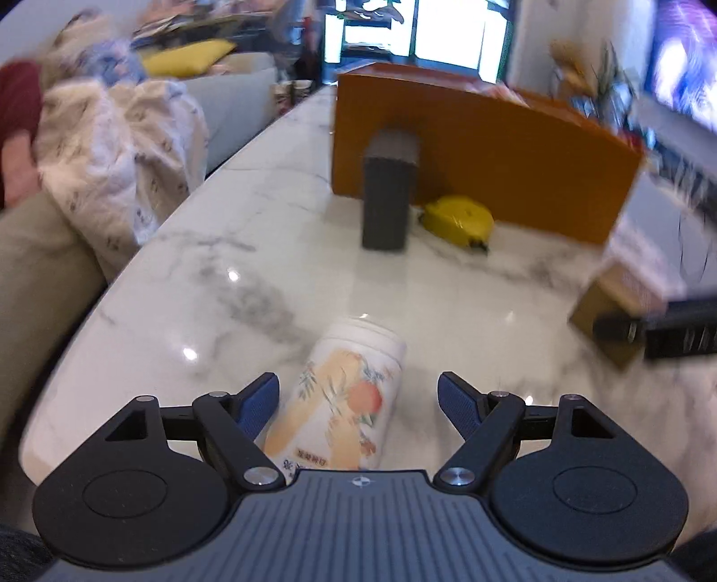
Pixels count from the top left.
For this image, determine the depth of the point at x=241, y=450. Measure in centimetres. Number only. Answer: 6.8
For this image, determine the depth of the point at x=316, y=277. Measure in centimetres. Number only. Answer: 21.9
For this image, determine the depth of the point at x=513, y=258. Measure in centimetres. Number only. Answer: 24.9
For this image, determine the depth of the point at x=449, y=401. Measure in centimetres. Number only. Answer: 12.2
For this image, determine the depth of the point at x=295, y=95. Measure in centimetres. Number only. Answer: 133.5
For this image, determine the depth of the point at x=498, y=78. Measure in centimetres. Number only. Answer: 225.4
